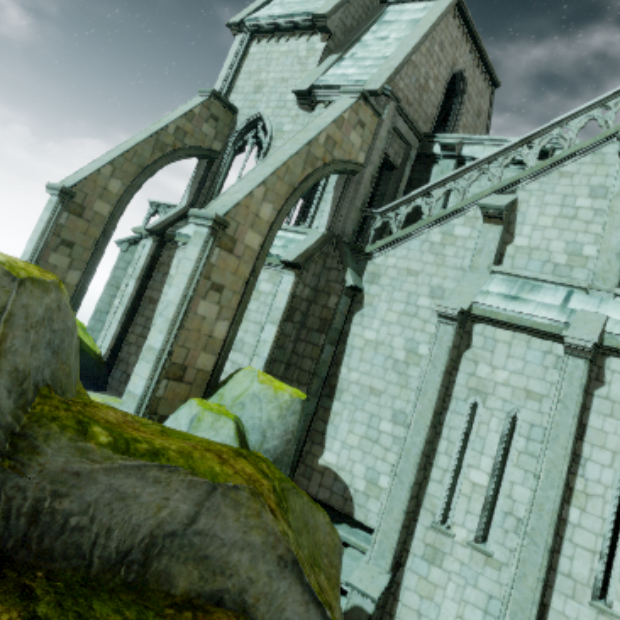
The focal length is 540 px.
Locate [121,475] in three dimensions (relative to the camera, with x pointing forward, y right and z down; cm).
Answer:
(606, -193, 165)

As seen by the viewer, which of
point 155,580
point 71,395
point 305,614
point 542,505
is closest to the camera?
point 155,580

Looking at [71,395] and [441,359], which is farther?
[441,359]

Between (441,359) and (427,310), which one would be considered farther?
(427,310)

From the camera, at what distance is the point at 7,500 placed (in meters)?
5.58

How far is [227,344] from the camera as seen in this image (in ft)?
47.3

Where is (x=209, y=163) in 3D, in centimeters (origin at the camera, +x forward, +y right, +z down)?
(2133, -398, -592)

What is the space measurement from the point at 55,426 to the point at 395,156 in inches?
621

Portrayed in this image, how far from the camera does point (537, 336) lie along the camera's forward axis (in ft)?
41.8

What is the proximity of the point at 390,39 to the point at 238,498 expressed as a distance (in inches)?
726

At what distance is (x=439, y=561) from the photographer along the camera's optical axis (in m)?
12.9

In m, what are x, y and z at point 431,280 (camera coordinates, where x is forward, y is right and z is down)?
(15.78, 3.60, -0.94)

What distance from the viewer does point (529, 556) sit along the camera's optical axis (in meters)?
11.4

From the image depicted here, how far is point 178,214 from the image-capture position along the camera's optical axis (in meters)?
20.7

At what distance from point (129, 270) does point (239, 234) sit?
10.9m

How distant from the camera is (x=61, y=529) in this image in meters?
5.79

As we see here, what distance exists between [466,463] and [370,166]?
9520mm

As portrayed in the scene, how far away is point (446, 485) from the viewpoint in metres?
13.2

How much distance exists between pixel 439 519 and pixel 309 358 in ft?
18.7

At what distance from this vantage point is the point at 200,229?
1330 centimetres

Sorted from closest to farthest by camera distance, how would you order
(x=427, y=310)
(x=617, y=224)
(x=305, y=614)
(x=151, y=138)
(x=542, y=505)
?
1. (x=305, y=614)
2. (x=542, y=505)
3. (x=617, y=224)
4. (x=427, y=310)
5. (x=151, y=138)

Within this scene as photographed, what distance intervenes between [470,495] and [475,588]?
5.96ft

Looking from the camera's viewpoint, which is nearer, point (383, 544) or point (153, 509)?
point (153, 509)
